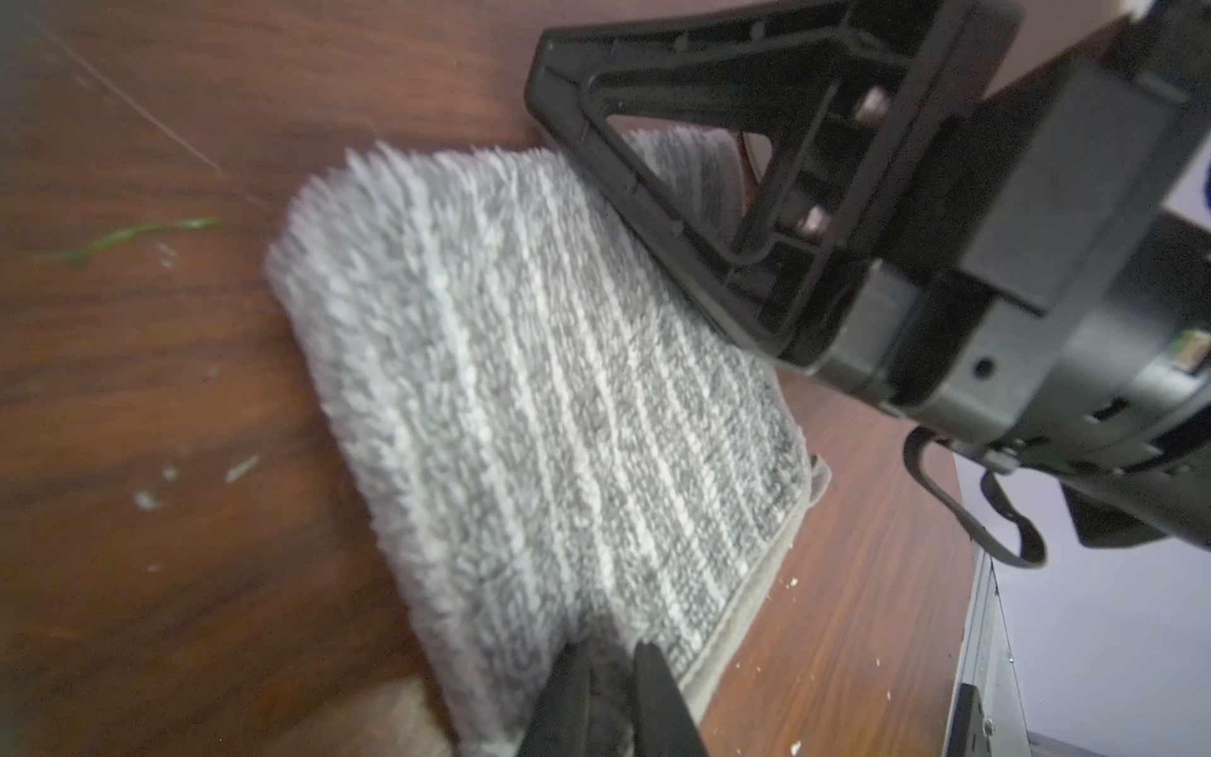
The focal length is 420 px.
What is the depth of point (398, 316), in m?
0.077
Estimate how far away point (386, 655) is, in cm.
8.5
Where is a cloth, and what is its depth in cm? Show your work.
Location: (586, 471)
Edge pixels: (459, 153), (657, 644)
Span in the image = sqrt((657 - 459)^2 + (644 - 153)^2) = 529 px
Physical span ≈ 11.7 cm
Depth = focal length * physical span / span in the image = 420 * 11.7 / 529 = 9.3 cm
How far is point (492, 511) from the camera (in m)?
0.087
